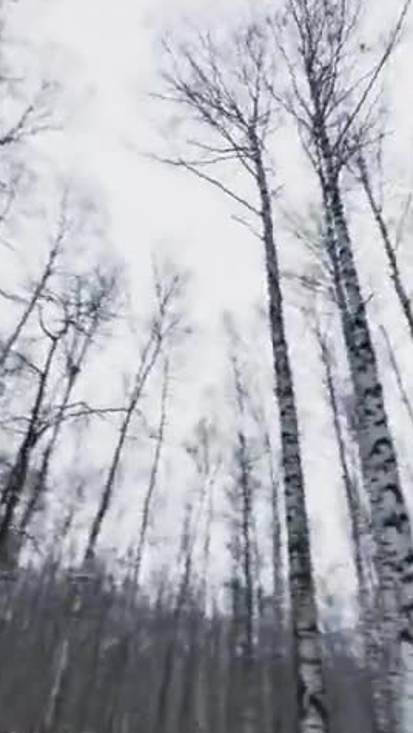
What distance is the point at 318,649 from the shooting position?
4.94 metres

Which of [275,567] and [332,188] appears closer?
[332,188]

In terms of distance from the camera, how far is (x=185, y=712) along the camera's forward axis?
84.6ft

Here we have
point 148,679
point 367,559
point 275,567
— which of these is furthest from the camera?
point 148,679

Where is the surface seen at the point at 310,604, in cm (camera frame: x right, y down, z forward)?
(104, 239, 514)

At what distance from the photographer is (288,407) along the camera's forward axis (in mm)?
6286

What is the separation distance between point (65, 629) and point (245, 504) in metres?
6.52

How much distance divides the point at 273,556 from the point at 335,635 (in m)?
15.6

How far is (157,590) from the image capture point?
30.9m

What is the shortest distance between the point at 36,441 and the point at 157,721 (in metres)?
14.6

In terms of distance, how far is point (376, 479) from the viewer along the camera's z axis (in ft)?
14.9

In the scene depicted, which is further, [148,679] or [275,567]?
[148,679]

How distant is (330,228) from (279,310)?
1206mm

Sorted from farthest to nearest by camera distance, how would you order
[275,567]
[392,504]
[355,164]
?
1. [275,567]
2. [355,164]
3. [392,504]

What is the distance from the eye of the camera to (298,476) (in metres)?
5.83

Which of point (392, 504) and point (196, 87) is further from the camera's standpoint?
point (196, 87)

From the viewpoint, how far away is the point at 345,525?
19.4 m

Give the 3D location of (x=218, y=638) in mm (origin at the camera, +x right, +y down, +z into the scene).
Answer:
(741, 17279, 32258)

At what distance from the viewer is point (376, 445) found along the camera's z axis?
4.67 metres

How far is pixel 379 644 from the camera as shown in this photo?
10.8 m

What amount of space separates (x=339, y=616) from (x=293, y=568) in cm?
2943

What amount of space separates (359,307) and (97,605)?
2535 cm

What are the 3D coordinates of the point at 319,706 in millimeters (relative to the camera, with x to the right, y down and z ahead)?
(1041, 3121, 4653)
